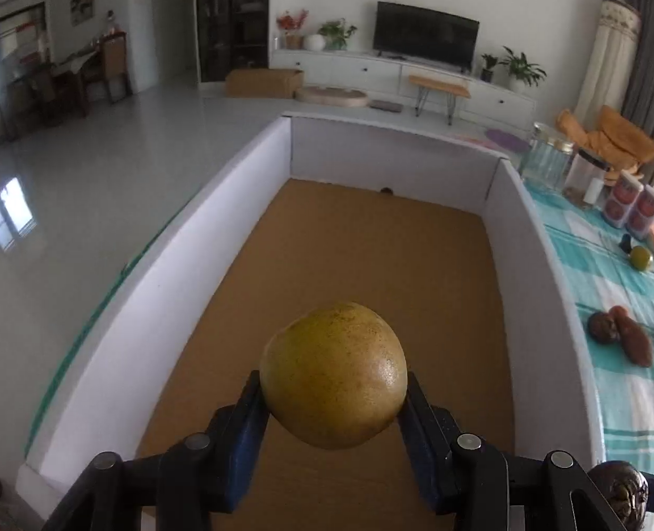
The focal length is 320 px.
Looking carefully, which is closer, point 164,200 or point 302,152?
point 302,152

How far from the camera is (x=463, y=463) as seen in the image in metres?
0.064

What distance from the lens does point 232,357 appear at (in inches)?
9.74

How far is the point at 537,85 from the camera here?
2078 millimetres

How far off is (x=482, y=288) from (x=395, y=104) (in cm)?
261.2

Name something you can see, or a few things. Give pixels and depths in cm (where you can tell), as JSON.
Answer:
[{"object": "sweet potato", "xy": [632, 337]}, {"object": "yellow pear", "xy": [333, 375], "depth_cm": 8.2}, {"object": "dark round fruit", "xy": [603, 327], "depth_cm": 27.4}, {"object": "green fruit", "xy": [641, 258]}, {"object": "brown cardboard floor", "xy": [366, 284], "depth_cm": 31.4}, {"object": "teal checked tablecloth", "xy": [651, 395]}]

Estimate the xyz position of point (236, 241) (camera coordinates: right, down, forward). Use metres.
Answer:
(-0.092, -0.025, 0.322)

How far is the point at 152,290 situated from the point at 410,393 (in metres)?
0.174

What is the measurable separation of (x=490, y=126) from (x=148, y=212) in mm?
2639

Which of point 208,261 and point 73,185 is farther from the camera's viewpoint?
point 73,185

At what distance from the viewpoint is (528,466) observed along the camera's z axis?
0.059 m

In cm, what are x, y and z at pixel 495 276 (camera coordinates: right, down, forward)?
(19.2, 1.0, 33.6)

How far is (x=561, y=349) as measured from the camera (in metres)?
0.178

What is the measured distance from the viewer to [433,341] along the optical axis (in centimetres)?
27.1

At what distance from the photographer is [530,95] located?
2.161 metres

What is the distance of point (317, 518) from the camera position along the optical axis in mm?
164

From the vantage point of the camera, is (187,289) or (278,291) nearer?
(187,289)

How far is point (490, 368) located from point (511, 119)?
2818 mm
